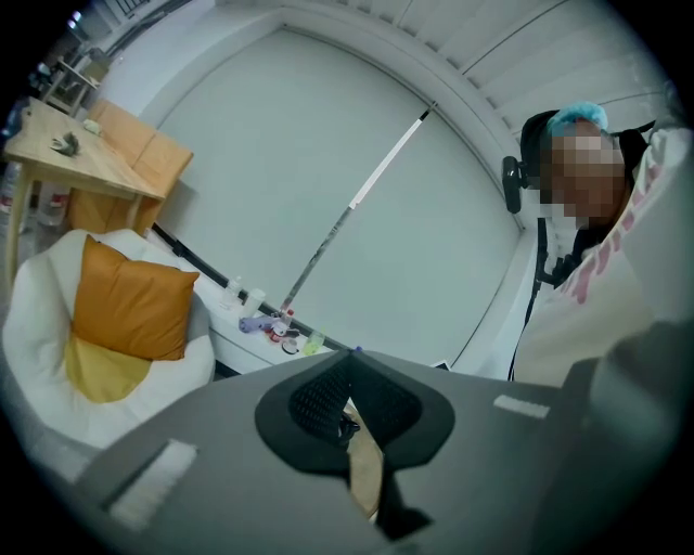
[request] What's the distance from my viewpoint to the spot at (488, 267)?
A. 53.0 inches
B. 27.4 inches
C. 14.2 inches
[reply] A
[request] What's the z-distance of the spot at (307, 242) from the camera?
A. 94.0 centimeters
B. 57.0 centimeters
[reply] A
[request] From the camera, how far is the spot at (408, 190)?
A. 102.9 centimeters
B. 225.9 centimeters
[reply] A
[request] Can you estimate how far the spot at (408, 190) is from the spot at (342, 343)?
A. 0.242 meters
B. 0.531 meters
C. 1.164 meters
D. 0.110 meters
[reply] C
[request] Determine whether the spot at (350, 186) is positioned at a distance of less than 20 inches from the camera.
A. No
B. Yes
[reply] A
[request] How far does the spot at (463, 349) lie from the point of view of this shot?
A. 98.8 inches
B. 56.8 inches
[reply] B
